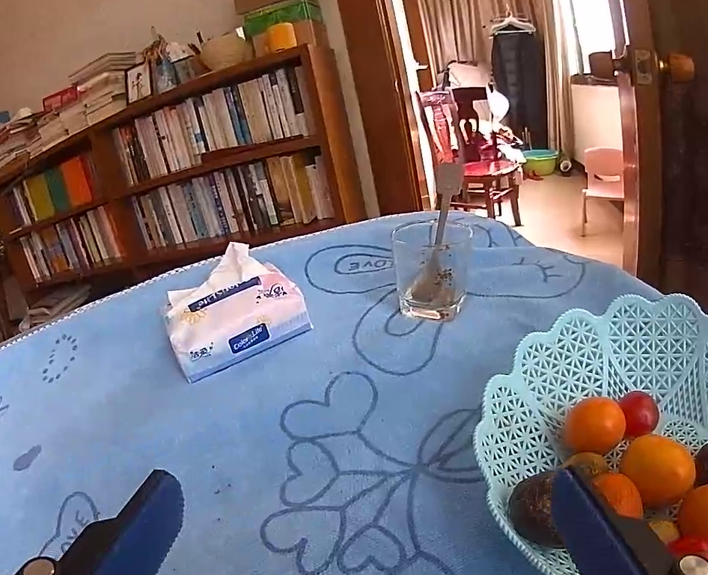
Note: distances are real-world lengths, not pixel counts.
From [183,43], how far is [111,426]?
131.3 cm

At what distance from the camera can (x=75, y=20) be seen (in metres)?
1.308

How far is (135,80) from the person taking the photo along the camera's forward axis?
1279 mm

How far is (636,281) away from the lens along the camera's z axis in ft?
1.173

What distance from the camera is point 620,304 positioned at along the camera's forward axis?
0.876 ft

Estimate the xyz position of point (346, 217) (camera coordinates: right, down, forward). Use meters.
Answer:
(-0.020, -0.198, 1.290)

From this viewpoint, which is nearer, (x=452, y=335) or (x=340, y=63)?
(x=452, y=335)

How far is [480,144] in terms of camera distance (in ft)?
9.925

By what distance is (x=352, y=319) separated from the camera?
0.430m

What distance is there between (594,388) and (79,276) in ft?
6.257

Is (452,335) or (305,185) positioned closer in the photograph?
(452,335)

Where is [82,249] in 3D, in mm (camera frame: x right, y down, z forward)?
(-1106, -182, 1651)

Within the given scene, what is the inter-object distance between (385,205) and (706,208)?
96.9 centimetres

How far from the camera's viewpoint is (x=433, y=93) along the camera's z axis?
272.0 centimetres

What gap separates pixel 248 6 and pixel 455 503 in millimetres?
1370

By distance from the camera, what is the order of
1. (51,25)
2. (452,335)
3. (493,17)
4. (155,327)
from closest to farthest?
(452,335) < (155,327) < (51,25) < (493,17)

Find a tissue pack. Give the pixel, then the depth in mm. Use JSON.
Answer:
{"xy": [236, 326], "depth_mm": 391}

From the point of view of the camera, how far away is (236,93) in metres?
1.262

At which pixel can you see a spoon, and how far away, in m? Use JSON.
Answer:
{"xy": [432, 274], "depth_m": 0.388}
